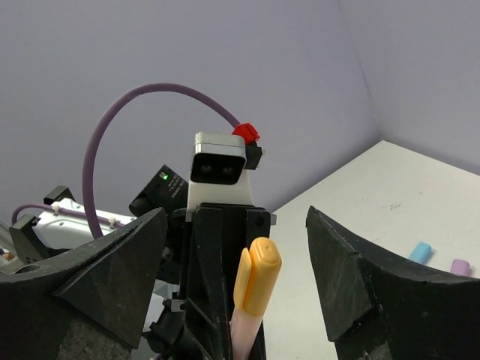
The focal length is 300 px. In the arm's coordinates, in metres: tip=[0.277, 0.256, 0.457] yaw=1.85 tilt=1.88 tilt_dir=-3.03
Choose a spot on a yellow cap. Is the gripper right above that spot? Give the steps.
Yellow cap: pixel (260, 262)
Spot straight below the gripper: (254, 243)
Offset right in the picture ≈ 0.002 m
Offset up in the picture ≈ -0.013 m
Picture right, in the arm's axes = (cos(yaw), sin(yaw)) = (cos(1.85), sin(1.85)) = (-0.276, 0.961)
Picture up, in the arm's axes = (-sin(yaw), cos(yaw)) = (-0.961, -0.276)
Move = offset right × picture right + offset up × picture up = 0.002 × (-0.276, 0.961) + (-0.013) × (-0.961, -0.276) = (0.012, 0.006) m
Target = tip + move = (0.277, 0.256) + (0.012, 0.006) = (0.289, 0.262) m
Distance to move = √(0.012² + 0.006²) = 0.013 m
Lined up (within 0.02 m)? 0.013 < 0.02, so yes
